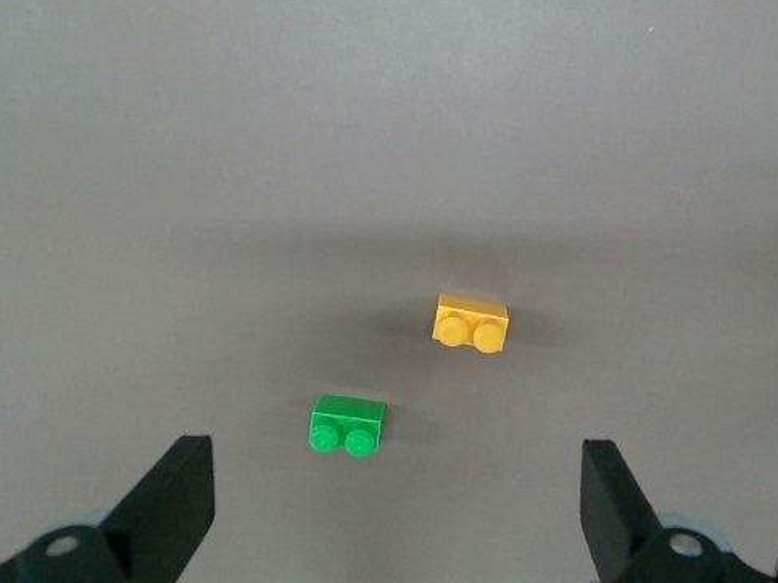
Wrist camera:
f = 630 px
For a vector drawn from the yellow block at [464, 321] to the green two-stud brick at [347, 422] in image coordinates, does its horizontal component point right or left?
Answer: left
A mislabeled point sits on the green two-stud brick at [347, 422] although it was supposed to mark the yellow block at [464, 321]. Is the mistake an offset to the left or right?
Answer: left
